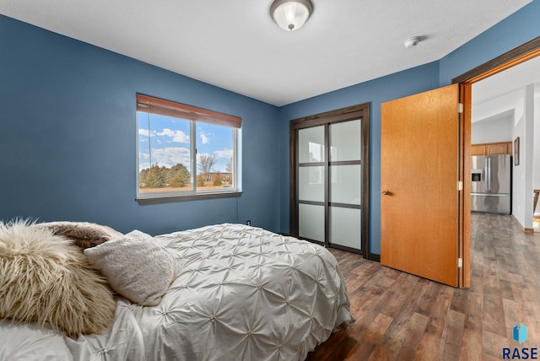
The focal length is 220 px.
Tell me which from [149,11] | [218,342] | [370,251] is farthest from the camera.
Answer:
[370,251]

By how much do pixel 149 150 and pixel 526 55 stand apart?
143 inches

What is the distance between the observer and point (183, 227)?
9.65 feet

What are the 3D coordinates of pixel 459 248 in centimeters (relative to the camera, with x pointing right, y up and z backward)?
(197, -71, -231)

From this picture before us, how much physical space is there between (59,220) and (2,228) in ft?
4.96

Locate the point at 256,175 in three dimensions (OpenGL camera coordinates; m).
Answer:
(-0.23, 0.10, -3.89)

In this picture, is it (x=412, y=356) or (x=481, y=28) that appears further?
(x=481, y=28)

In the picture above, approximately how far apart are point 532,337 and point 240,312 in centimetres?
212

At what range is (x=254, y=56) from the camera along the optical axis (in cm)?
250

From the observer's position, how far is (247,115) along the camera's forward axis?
3.72m

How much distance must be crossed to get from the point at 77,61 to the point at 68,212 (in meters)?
1.49

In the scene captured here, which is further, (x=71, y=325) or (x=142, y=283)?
(x=142, y=283)

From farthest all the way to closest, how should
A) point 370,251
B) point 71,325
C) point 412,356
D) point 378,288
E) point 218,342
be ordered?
point 370,251 → point 378,288 → point 412,356 → point 218,342 → point 71,325

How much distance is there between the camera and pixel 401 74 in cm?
286

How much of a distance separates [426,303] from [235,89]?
350 centimetres

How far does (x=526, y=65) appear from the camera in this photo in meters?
3.08

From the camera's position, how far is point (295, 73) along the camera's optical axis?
2926 millimetres

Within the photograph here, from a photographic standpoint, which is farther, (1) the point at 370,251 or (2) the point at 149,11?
(1) the point at 370,251

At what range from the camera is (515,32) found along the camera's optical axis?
1.77m

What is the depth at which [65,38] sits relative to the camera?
211cm

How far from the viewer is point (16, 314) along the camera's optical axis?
0.71 m

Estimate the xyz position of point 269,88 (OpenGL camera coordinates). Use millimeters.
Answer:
(-7, 1412, -3422)

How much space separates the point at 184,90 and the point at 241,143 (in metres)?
1.14
